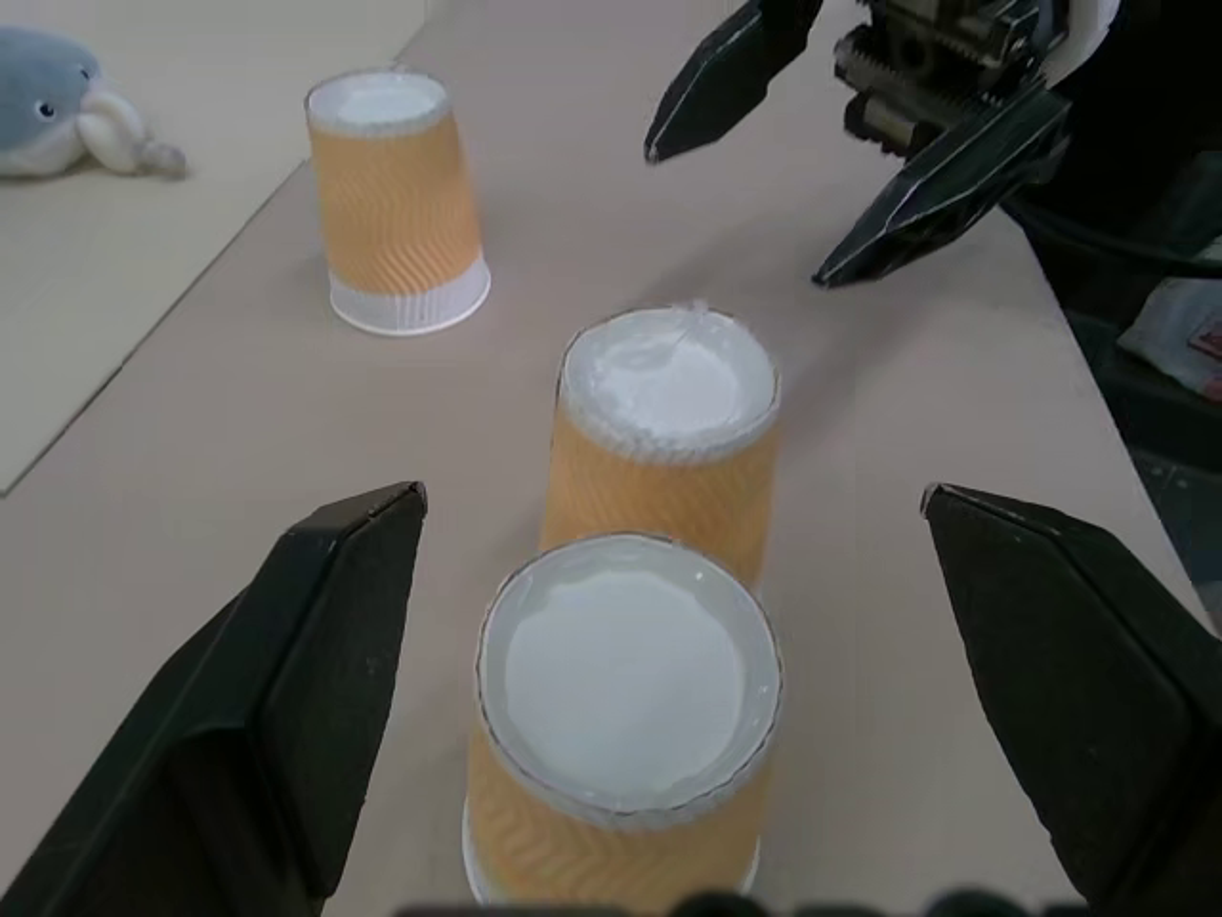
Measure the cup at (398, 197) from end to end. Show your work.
True size ≈ 10.5 cm
Edges: (381, 69), (416, 332)
Apparent size = √((416 - 381)² + (332 - 69)²) = 265 px
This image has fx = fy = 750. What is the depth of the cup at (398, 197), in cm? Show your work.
Distance from the camera = focal length × true size / apparent size = 750 × 10.5 / 265 = 29.7 cm
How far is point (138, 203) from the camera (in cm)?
39.0
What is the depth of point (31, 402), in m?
0.286
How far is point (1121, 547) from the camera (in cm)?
7.4
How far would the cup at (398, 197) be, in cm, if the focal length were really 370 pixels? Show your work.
Distance from the camera = focal length × true size / apparent size = 370 × 10.5 / 265 = 14.7 cm
